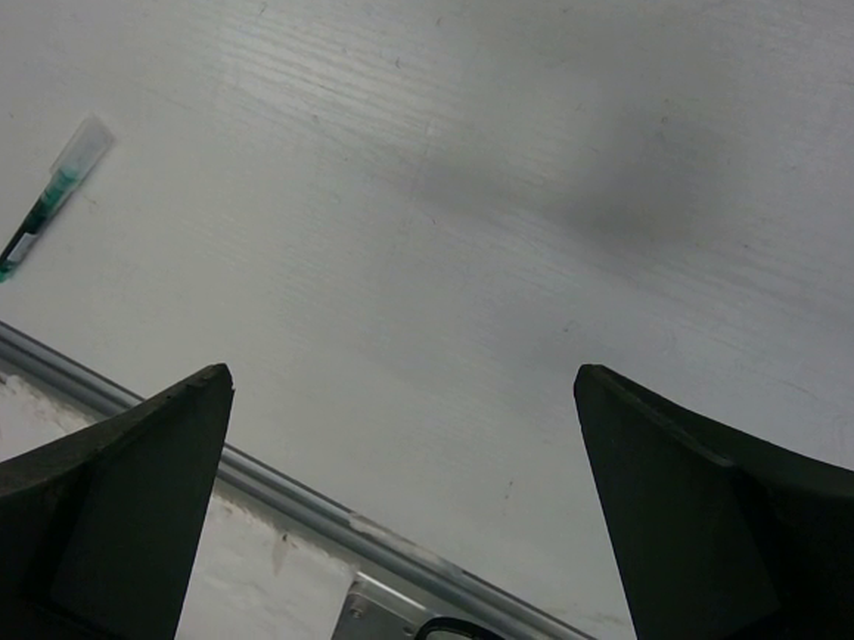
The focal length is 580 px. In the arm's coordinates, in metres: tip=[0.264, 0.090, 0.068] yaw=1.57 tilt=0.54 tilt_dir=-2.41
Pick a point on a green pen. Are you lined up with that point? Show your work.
Green pen: at (92, 142)
Going straight down, the gripper lands at: (484, 261)
Error right in the image ≈ -0.184 m
Error up in the image ≈ 0.033 m
Image right, in the arm's axes = (cos(yaw), sin(yaw)) = (cos(1.57), sin(1.57)) = (0.001, 1.000)
Image up, in the arm's axes = (-sin(yaw), cos(yaw)) = (-1.000, 0.001)
Move = error right * image right + error up * image up = -0.184 * (0.001, 1.000) + 0.033 * (-1.000, 0.001) = (-0.033, -0.184) m
New position = tip + move = (0.264, 0.090) + (-0.033, -0.184) = (0.231, -0.094) m
Length of the move = sqrt((-0.033)^2 + (-0.184)^2) = 0.187 m
Lined up (within 0.02 m)? 0.187 >= 0.02, so no
